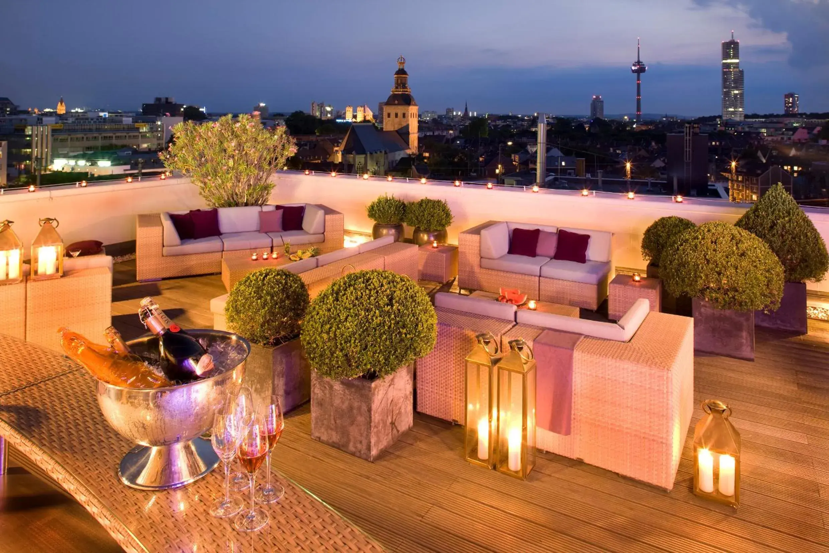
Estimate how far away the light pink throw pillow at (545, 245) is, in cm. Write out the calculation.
Endpoints: (549, 231), (544, 257)
Actual size ~ 27.8 cm
Size in pixels = sqrt((549 - 544)**2 + (257 - 231)**2) = 26 px
Focal length ~ 570 px
Distance = focal length * actual size / size in pixels = 570 * 27.8 / 26 = 609.5 cm
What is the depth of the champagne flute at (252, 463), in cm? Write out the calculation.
Endpoints: (254, 417), (254, 531)
Actual size ~ 25.2 cm
Size in pixels = 531 - 417 = 114 px
Distance = focal length * actual size / size in pixels = 570 * 25.2 / 114 = 126.0 cm
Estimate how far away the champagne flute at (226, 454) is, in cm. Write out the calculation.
Endpoints: (227, 412), (225, 518)
Actual size ~ 23.6 cm
Size in pixels = sqrt((227 - 225)**2 + (518 - 412)**2) = 106 px
Distance = focal length * actual size / size in pixels = 570 * 23.6 / 106 = 126.9 cm
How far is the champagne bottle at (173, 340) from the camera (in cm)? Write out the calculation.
Endpoints: (140, 301), (207, 375)
Actual size ~ 23.8 cm
Size in pixels = sqrt((207 - 140)**2 + (375 - 301)**2) = 100 px
Distance = focal length * actual size / size in pixels = 570 * 23.8 / 100 = 135.7 cm
